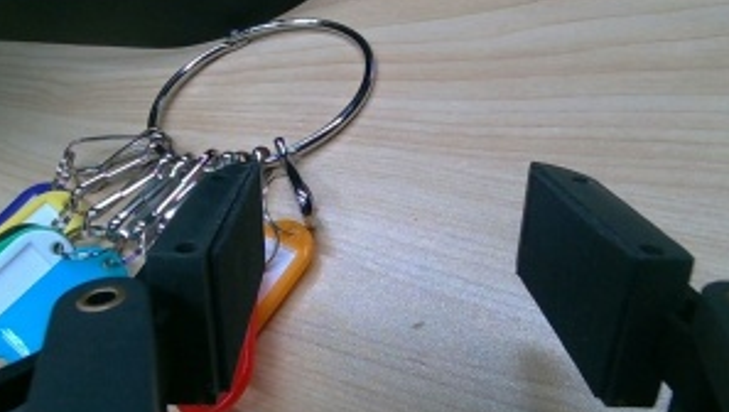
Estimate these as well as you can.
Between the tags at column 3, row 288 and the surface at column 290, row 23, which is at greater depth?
The surface at column 290, row 23, by depth.
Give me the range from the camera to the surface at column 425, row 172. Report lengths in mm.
160 millimetres, roughly.
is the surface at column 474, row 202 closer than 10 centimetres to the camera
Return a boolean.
false
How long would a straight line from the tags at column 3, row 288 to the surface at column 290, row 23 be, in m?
Straight line: 0.144 metres.
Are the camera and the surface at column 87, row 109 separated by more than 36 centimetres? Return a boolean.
false
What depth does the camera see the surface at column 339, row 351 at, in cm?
I'd estimate 13.2 centimetres.
